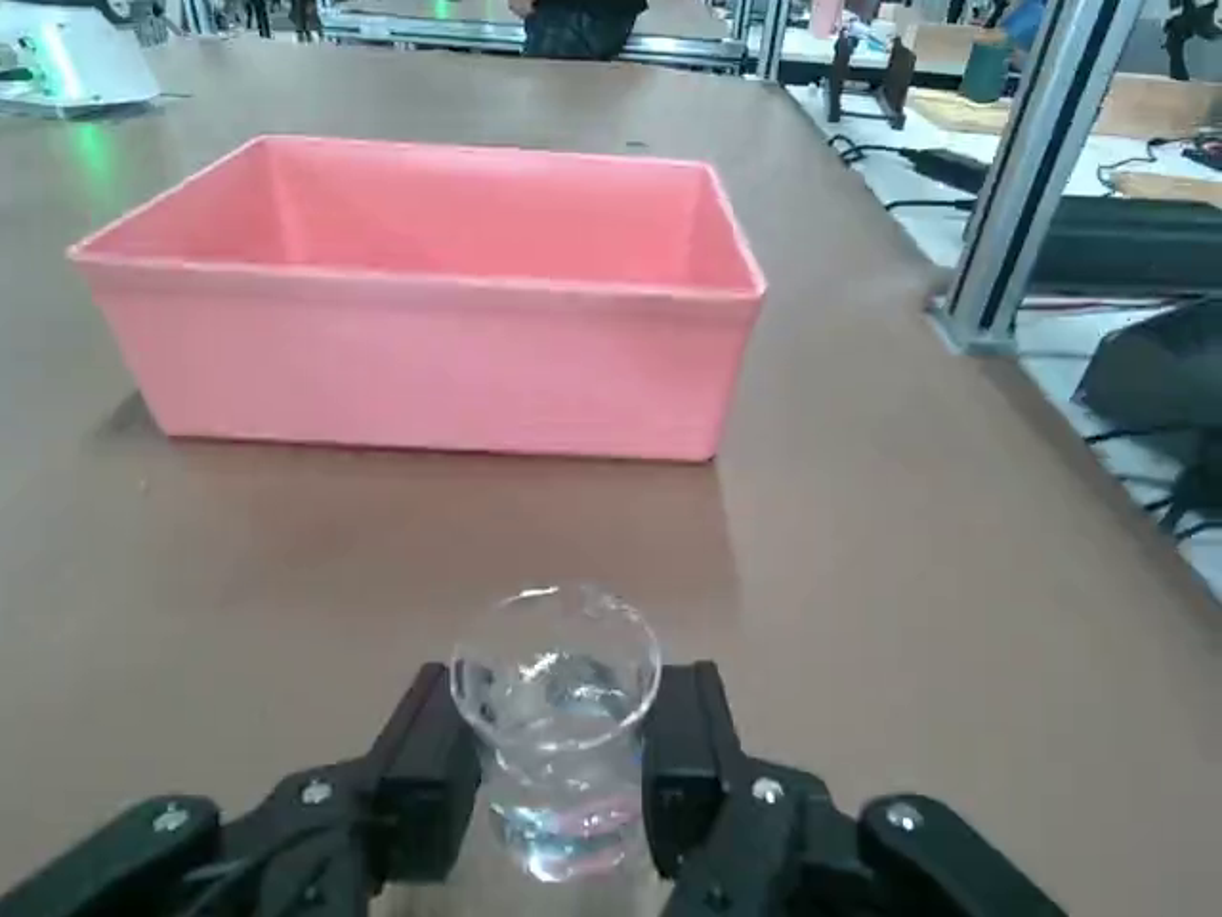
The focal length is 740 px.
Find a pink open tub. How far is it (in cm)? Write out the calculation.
Location: (422, 362)
Opposite edges: (87, 278), (756, 314)
Apparent size = sqrt((756 - 87)^2 + (314 - 278)^2) = 670 px
Physical size: about 30.4 cm
Distance = focal length * physical size / apparent size = 740 * 30.4 / 670 = 33.6 cm
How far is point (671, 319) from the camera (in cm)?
34.5
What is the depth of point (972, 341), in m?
0.546
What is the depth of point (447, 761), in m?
0.113
